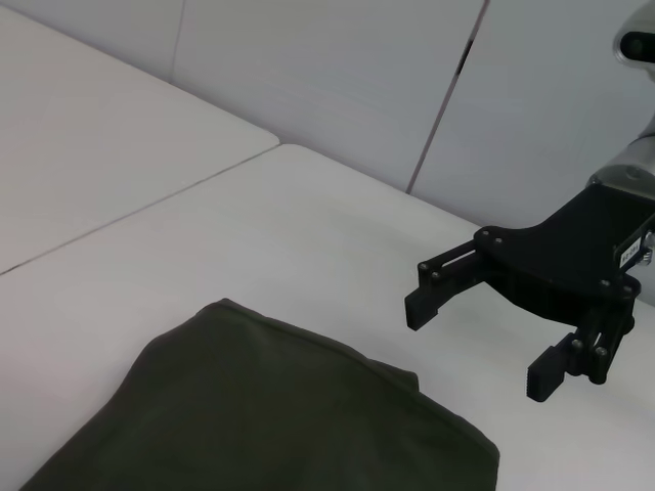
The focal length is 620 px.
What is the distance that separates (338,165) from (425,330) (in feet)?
1.088

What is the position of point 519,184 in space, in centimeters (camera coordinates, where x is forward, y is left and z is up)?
(75.6, -23.9, 7.9)

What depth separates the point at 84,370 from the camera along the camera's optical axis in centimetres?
39.4

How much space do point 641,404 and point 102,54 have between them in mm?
795

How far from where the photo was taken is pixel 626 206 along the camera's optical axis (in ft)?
1.162

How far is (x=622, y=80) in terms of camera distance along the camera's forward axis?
2.189 ft

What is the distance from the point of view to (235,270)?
54.0 cm

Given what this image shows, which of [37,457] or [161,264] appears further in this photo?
[161,264]

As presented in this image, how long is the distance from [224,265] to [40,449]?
9.17 inches

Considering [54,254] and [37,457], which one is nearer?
[37,457]

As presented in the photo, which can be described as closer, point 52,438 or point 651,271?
point 52,438

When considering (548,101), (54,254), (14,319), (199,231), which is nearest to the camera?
(14,319)

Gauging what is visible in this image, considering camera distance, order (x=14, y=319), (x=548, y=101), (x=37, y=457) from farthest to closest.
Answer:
(x=548, y=101), (x=14, y=319), (x=37, y=457)

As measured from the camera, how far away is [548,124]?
0.716 m

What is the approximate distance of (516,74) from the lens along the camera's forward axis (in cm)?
70.8

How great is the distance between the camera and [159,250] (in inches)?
20.84

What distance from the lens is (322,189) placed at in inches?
29.14

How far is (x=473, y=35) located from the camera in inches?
27.94

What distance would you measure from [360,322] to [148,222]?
0.689 ft

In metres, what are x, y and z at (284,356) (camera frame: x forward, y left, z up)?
(0.447, 0.026, -0.077)

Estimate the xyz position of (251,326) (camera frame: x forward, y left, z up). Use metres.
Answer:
(0.459, 0.051, -0.057)

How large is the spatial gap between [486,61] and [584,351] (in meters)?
0.497

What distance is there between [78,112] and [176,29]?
0.698ft
